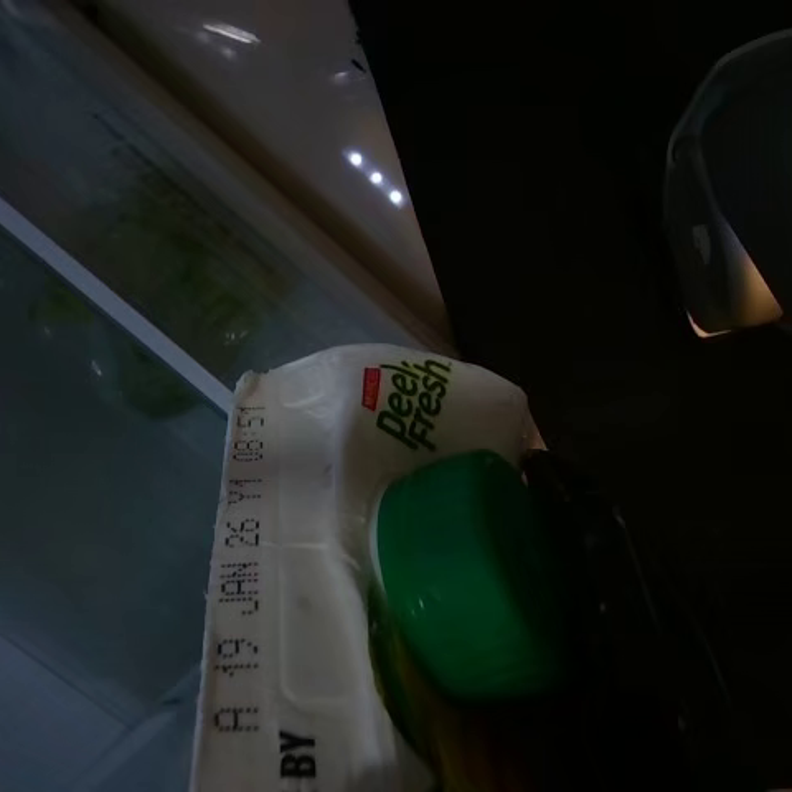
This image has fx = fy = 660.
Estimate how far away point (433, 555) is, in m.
0.071
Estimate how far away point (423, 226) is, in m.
0.541
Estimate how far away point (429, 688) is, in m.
0.070
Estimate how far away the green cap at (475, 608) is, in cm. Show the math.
Real span ≈ 2.7 cm
Edges: (438, 460), (498, 697)
Span in the image = √((498 − 438)² + (697 − 460)²) = 244 px
Depth = focal length × real span ÷ span in the image = 660 × 2.7 ÷ 244 = 7.3 cm
